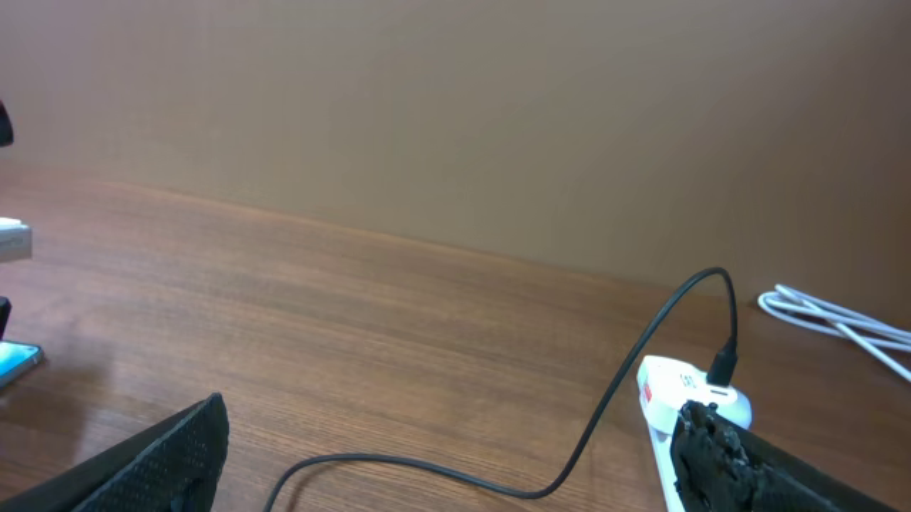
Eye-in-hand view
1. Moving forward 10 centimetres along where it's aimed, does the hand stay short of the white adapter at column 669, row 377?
Yep
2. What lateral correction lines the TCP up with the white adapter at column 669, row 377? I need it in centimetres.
Right: 15.9 centimetres
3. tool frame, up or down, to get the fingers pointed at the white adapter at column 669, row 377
Down
